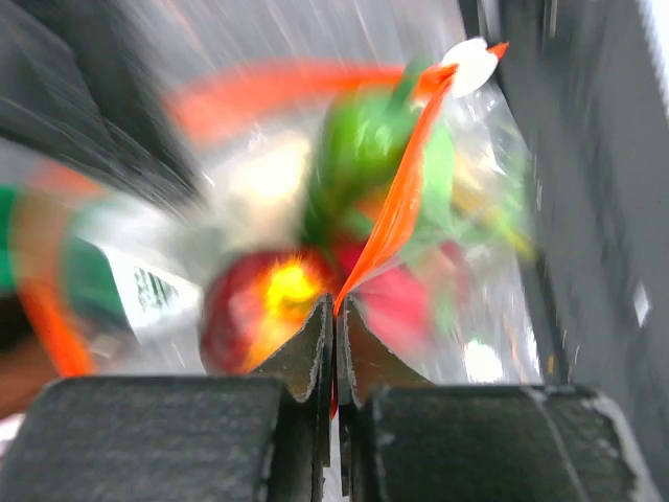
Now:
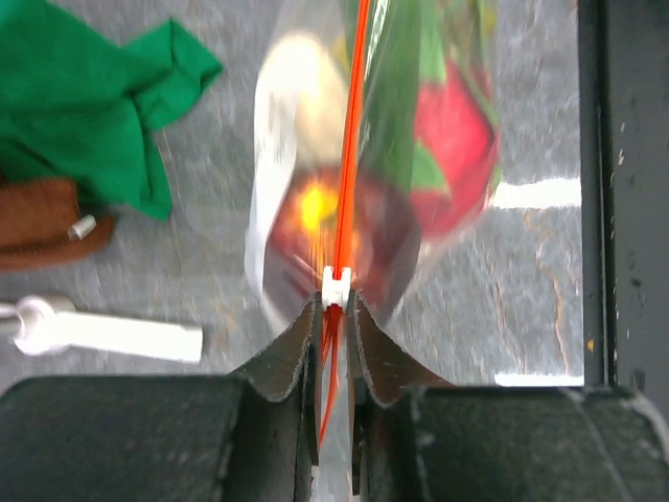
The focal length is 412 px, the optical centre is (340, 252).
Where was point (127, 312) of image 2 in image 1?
hidden
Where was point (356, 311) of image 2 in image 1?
on the gripper
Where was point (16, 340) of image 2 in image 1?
hidden
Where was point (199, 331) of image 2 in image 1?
hidden
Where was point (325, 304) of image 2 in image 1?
moved
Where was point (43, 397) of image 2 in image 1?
on the gripper
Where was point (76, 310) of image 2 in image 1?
hidden
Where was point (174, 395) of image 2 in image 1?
on the gripper
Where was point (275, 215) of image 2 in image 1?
hidden
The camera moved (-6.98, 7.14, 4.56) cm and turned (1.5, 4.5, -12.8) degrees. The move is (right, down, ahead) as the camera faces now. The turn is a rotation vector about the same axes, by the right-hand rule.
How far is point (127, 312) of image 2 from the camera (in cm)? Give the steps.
Same point in image 1: hidden, so can't triangulate
Depth ≈ 41.0 cm
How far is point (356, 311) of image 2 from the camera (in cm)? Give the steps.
Same point in image 1: it moves with the camera, so can't triangulate
Depth ≈ 12.4 cm
